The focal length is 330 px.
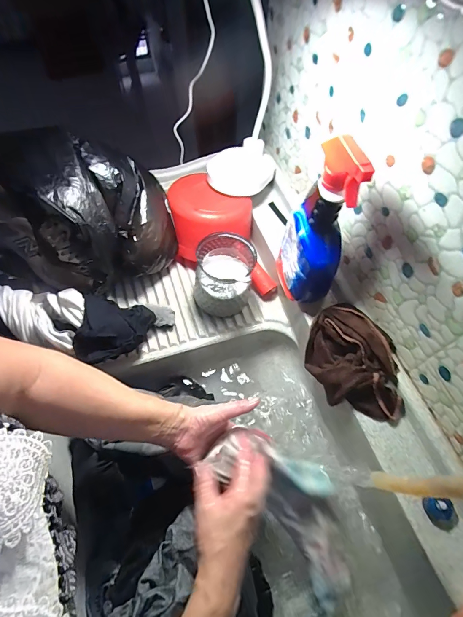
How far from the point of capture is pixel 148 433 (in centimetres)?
43.7

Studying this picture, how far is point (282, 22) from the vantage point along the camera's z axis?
1.749 feet

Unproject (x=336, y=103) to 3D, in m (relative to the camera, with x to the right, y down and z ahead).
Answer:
(0.147, -0.287, 0.467)

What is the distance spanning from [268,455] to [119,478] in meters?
0.24

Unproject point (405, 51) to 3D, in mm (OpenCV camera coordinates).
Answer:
(174, -258, 334)

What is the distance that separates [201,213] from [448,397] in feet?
1.54

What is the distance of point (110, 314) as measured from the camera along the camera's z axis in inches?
20.97

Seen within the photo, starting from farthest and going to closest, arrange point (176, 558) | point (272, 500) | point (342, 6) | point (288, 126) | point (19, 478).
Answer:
point (288, 126) > point (272, 500) > point (176, 558) > point (342, 6) > point (19, 478)

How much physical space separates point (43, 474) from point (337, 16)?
0.57 metres

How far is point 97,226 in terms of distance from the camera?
1.655 ft

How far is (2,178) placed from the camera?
54.0 cm

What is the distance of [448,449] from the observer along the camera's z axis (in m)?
0.44

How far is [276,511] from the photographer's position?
19.98 inches

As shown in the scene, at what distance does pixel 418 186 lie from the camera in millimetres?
376

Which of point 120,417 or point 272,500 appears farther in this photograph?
point 272,500

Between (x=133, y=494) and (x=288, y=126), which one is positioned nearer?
(x=133, y=494)

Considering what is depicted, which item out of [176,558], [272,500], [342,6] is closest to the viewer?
[342,6]

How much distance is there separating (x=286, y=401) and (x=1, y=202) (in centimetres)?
61.9

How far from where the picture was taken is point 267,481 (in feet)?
1.44

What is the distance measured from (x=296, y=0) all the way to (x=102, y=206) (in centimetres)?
40.8

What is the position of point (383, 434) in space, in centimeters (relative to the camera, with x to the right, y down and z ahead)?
(21.8, 18.0, 47.8)

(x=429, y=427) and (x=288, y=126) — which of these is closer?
(x=429, y=427)

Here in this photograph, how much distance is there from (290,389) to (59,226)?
51.9 centimetres
